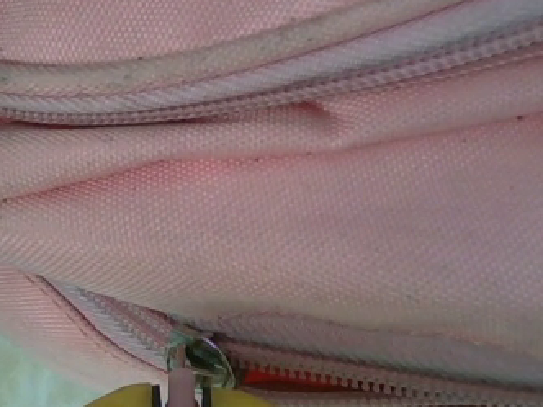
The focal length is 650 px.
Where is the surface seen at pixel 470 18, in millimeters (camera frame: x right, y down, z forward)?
(27, -25, 91)

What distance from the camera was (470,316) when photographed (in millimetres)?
101

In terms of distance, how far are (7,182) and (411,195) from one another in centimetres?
6.6

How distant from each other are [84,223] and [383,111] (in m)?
0.051

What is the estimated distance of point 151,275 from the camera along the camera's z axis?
0.104 m

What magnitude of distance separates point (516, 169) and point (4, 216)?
0.268ft

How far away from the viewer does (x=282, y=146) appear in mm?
101

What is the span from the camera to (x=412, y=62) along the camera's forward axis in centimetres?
9.4

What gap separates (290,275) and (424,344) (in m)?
0.024

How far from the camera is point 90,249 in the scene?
0.340 feet

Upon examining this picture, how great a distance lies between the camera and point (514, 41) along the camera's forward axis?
0.092m

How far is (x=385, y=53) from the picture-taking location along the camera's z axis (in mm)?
93

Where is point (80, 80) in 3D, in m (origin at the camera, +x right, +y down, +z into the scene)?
(-0.030, -0.019, 0.097)

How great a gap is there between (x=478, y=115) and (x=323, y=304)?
3.7 centimetres

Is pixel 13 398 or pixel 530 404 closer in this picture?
pixel 530 404

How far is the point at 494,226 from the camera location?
99mm

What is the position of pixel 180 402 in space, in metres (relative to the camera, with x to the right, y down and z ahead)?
(-0.012, 0.026, 0.085)

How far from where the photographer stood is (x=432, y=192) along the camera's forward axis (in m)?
0.101

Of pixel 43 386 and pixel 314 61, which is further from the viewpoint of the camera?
pixel 43 386

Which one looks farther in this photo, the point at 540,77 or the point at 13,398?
the point at 13,398
